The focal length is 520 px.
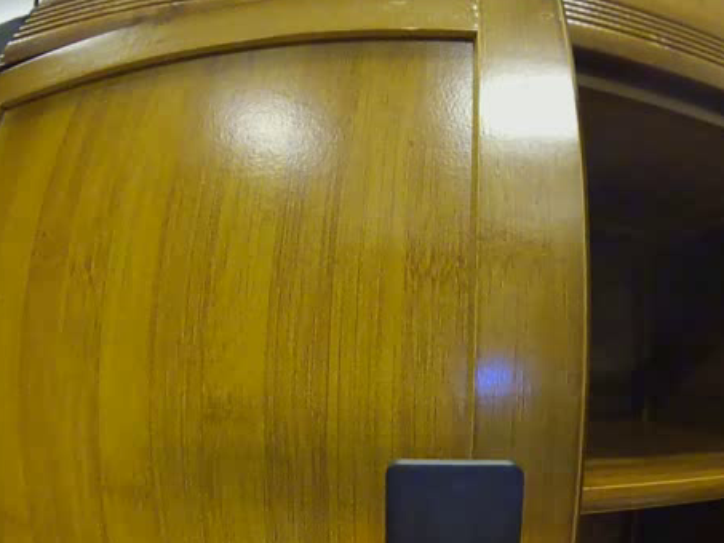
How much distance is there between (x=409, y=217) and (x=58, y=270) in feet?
0.453

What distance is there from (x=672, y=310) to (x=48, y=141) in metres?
0.557

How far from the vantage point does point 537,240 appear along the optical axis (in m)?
0.156

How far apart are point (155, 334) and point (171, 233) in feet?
0.136

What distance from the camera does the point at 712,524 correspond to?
34.9 centimetres

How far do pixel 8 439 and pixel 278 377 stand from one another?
123 mm

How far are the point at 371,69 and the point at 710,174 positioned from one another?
26.7 cm

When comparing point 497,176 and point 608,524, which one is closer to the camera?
point 497,176

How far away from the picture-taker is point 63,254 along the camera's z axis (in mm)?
182

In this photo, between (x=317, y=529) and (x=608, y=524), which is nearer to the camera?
(x=317, y=529)

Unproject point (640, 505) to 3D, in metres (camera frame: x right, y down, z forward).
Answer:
(0.121, 0.112, 0.176)

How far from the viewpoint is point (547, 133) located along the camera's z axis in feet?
0.538

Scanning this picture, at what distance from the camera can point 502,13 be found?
18.4 cm

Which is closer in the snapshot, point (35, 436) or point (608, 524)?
point (35, 436)

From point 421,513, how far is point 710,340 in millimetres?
436

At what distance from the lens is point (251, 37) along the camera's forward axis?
0.192 m

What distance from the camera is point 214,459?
0.163m

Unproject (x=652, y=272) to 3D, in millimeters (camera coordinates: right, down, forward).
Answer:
(330, -14, 524)

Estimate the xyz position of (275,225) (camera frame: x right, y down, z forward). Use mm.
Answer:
(-30, -19, 178)

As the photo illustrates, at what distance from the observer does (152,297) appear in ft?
0.580

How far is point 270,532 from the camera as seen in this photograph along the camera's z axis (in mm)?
155
